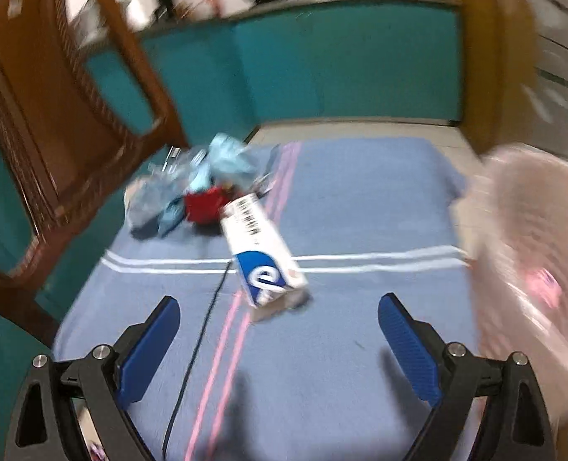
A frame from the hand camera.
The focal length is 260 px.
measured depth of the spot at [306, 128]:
146.2 cm
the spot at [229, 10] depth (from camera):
135.1 cm
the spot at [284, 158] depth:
35.7 cm
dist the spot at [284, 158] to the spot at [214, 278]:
20.6 cm
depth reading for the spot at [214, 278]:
22.8 cm
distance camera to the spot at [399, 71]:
109.3 cm
